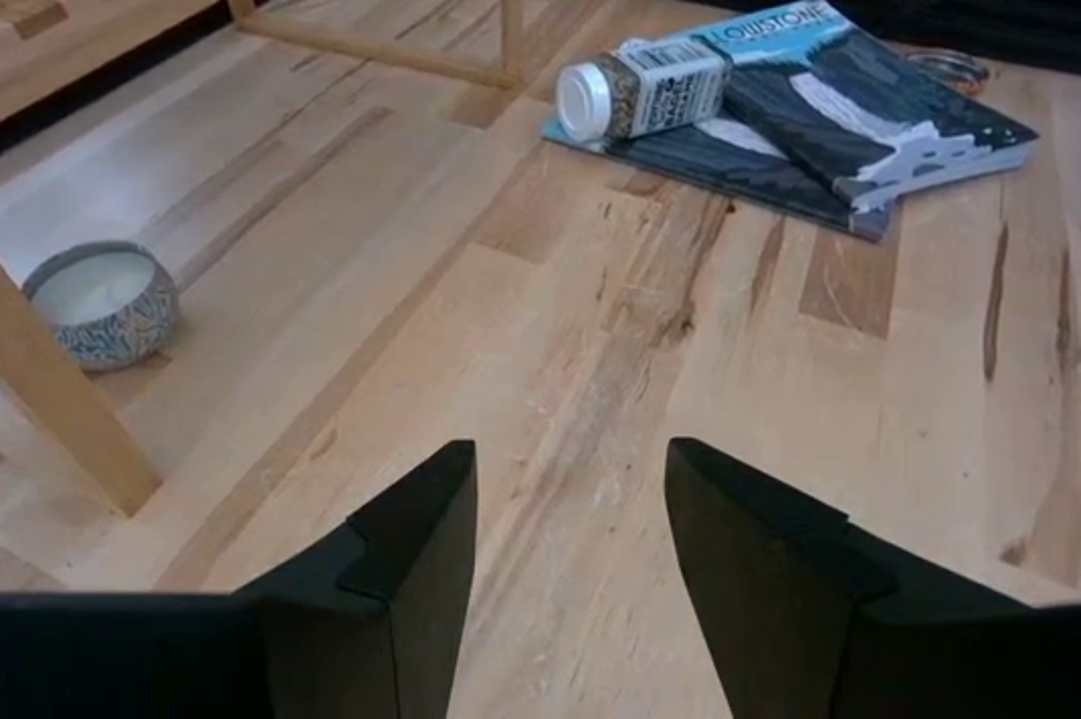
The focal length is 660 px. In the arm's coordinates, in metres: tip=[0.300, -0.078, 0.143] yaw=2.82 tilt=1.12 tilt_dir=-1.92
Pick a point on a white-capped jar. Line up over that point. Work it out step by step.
White-capped jar: at (645, 89)
Where the gripper would land: below the picture
Gap right in the picture ≈ 0.083 m
Gap up in the picture ≈ 0.329 m
Picture right, in the arm's axes = (cos(yaw), sin(yaw)) = (cos(2.82), sin(2.82)) = (-0.949, 0.316)
Picture up, in the arm's axes = (-sin(yaw), cos(yaw)) = (-0.316, -0.949)
Move = gap right · picture right + gap up · picture up = 0.083 · (-0.949, 0.316) + 0.329 · (-0.316, -0.949) = (-0.183, -0.286) m
Goal = tip + move = (0.300, -0.078) + (-0.183, -0.286) = (0.117, -0.364) m
Length of the move = √((-0.183)² + (-0.286)²) = 0.340 m
Already lined up (within 0.02 m)? 0.340 ≥ 0.02, so no
